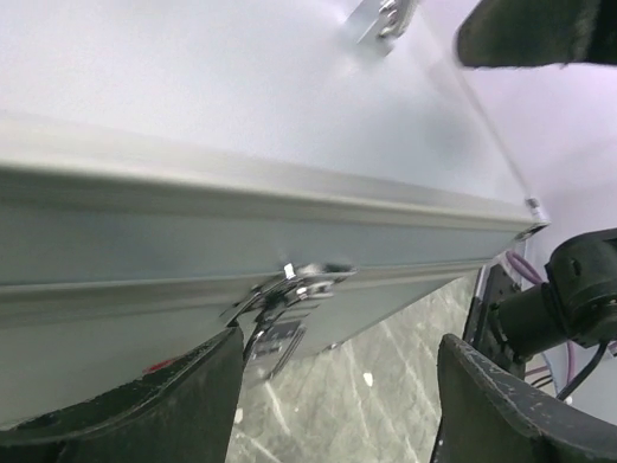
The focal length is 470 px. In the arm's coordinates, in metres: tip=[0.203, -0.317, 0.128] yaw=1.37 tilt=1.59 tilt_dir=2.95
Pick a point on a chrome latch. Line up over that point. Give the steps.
Chrome latch: pixel (284, 301)
Spot straight below the gripper: (183, 444)
Offset right in the image ≈ -0.021 m (as if seen from straight overhead; perspective puts the point's pixel right of the landing spot)
Offset up in the image ≈ 0.006 m
Image right, in the arm's axes = (cos(yaw), sin(yaw)) = (cos(1.37), sin(1.37)) = (0.199, 0.980)
Image up, in the arm's axes = (-sin(yaw), cos(yaw)) = (-0.980, 0.199)
Move = offset right · image right + offset up · image up = -0.021 · (0.199, 0.980) + 0.006 · (-0.980, 0.199) = (-0.010, -0.019) m
Goal = tip + move = (0.203, -0.317) + (-0.010, -0.019) = (0.193, -0.336) m
Distance to move = √((-0.010)² + (-0.019)²) = 0.021 m
Already lined up (within 0.02 m)? 0.021 ≥ 0.02, so no
